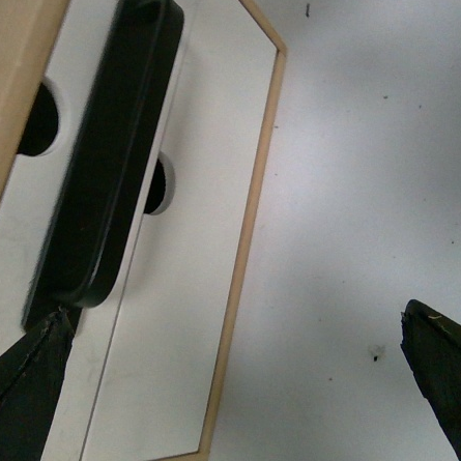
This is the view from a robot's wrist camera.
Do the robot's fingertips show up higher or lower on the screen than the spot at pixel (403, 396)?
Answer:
The robot's fingertips are higher in the photo.
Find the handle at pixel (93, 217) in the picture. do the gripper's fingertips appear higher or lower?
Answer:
In the picture, the gripper's fingertips appear lower than the handle at pixel (93, 217).
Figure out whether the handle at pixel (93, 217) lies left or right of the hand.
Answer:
Left.
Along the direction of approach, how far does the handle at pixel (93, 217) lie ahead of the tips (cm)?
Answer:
8.2 centimetres along the approach axis.
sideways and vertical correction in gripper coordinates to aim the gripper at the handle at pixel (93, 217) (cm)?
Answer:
Shift 5.0 centimetres left and 2.2 centimetres down.
